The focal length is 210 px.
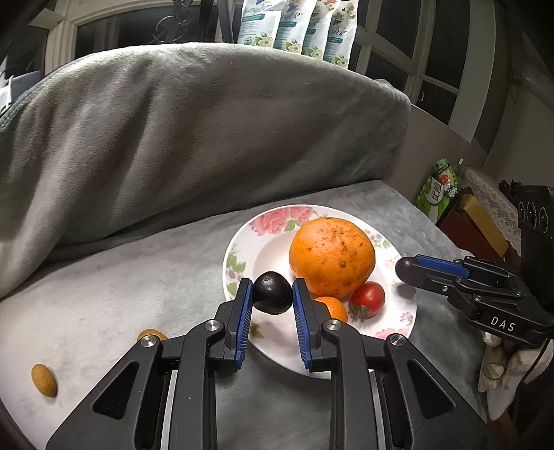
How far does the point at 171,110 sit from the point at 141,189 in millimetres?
78

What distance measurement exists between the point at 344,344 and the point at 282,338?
81mm

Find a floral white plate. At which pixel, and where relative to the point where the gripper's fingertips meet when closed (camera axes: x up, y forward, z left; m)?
(262,221), offset (0.043, 0.080, 0.009)

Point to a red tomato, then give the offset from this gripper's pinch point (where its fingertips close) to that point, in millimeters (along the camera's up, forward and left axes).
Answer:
(367,294), offset (-19, 28, -79)

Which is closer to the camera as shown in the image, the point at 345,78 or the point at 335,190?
the point at 345,78

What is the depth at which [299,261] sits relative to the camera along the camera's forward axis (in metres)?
0.165

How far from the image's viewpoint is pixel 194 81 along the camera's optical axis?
0.136 metres

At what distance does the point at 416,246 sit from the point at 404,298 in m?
0.133

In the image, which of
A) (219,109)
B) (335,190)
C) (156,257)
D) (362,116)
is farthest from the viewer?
(335,190)

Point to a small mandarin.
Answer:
(334, 307)

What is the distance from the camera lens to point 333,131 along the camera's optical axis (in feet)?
0.857

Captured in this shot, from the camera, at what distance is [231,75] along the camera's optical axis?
0.502 feet

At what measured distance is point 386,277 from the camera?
0.622 ft

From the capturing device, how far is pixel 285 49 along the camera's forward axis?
1.003ft

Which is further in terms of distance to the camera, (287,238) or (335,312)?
(287,238)

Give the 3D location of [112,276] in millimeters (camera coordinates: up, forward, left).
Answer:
(-46, 162, 157)

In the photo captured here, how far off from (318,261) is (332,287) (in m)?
0.024

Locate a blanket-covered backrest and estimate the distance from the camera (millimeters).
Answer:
(207, 138), 179 millimeters

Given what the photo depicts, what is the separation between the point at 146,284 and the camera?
6.56 inches

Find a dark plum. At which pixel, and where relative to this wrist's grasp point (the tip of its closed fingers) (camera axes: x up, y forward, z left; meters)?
[272,293], offset (0.000, -0.018, 0.000)

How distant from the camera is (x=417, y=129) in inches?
14.67

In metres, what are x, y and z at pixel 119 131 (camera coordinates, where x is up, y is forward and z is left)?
(0.080, 0.126, 0.125)
